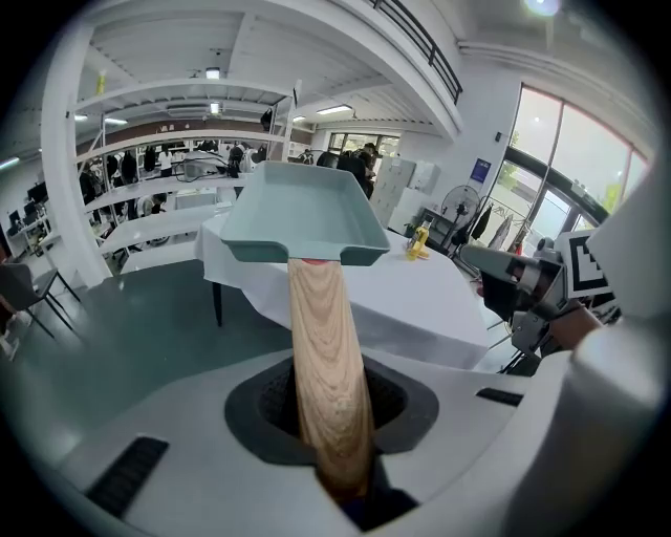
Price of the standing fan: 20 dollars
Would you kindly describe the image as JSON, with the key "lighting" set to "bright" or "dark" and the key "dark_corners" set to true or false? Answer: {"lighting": "bright", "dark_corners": true}
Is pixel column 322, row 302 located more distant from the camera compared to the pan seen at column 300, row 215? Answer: No
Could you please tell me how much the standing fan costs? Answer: 20 dollars
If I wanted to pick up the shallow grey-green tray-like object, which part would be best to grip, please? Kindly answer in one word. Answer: Handle
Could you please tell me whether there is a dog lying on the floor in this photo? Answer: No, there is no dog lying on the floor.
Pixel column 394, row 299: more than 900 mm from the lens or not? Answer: No
